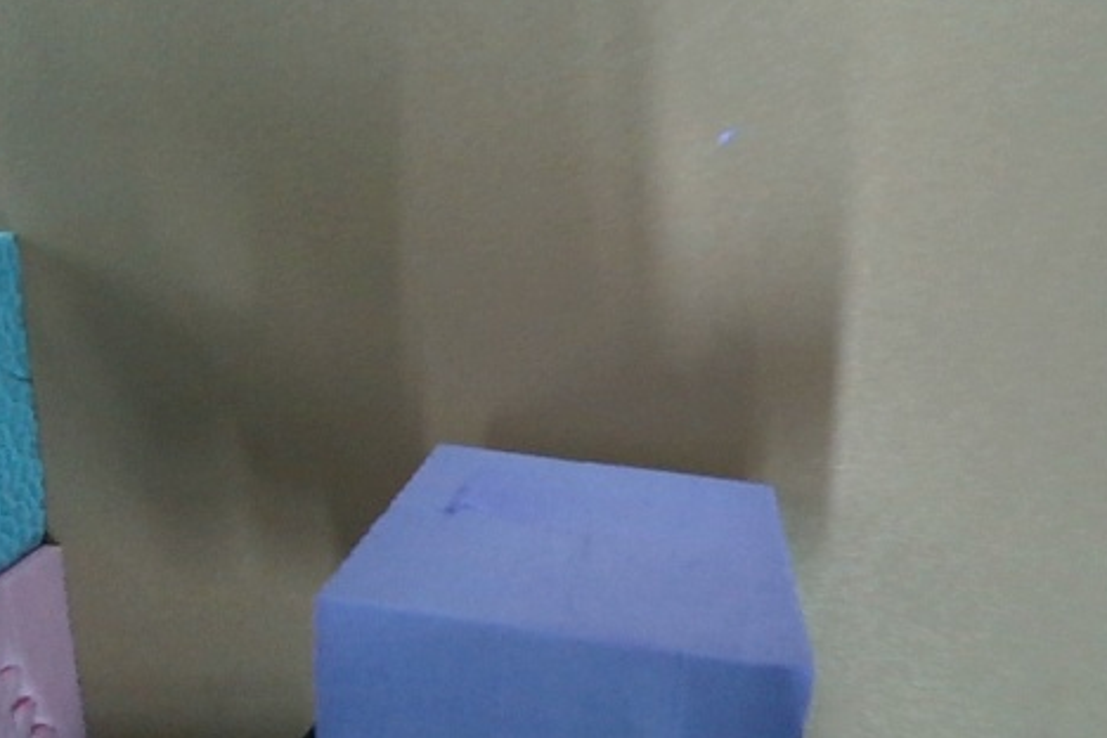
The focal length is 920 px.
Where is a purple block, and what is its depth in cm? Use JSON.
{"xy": [564, 672], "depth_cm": 10.4}
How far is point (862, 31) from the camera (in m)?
0.15
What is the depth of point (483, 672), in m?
0.10
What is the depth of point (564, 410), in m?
0.17
